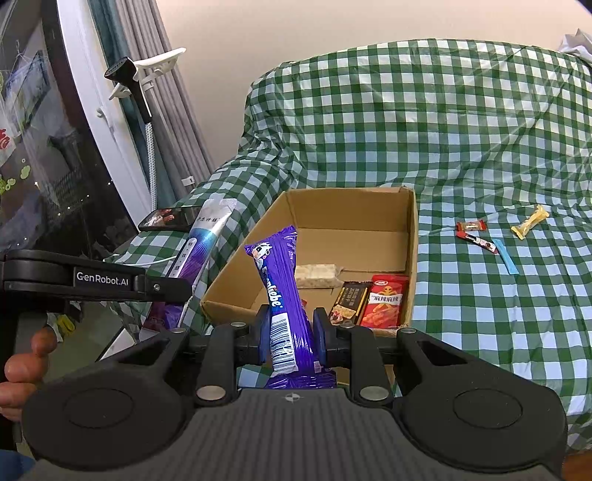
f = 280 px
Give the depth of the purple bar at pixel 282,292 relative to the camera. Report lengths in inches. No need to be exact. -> Maybe 5 in.
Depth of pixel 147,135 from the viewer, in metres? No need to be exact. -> Roughly 0.77 m.
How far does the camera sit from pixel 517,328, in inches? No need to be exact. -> Roughly 12 in.
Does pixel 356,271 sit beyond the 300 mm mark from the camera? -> Yes.
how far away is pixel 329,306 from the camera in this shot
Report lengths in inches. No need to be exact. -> The camera is 17 in from pixel 329,306.
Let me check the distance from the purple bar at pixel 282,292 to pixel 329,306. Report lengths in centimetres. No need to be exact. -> Best guess: 31 cm.
